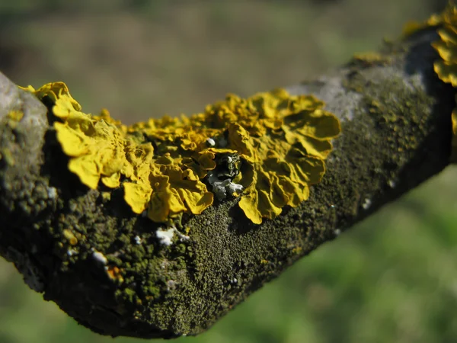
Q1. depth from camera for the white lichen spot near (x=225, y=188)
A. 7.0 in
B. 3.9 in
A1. B. 3.9 in

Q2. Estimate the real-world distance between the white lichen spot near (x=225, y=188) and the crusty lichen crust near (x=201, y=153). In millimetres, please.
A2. 7 mm

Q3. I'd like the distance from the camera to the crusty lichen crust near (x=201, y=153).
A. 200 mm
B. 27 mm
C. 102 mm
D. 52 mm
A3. C. 102 mm

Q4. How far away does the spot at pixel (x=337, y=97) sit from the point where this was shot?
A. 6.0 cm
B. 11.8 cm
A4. B. 11.8 cm

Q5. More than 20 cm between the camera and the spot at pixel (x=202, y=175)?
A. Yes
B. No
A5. B. No

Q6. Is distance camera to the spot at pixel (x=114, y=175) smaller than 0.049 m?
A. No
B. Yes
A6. A. No

